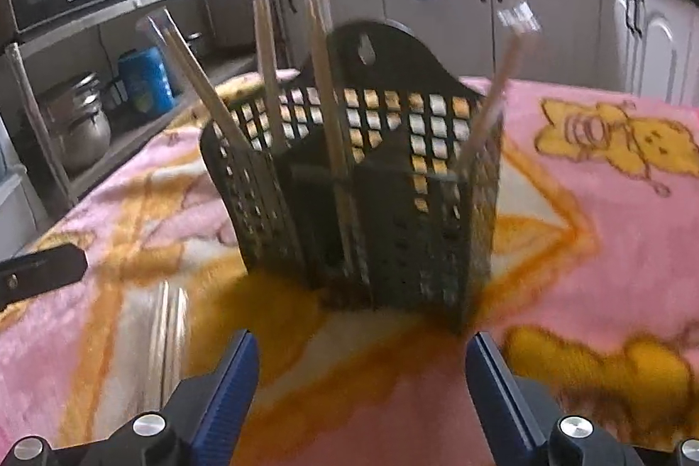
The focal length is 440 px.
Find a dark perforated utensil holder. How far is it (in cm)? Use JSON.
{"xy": [423, 223], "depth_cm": 21.9}
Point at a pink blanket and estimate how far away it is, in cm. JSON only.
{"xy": [663, 286], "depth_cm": 24.6}
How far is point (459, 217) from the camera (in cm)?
20.5
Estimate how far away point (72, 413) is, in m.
0.228
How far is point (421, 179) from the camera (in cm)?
20.2
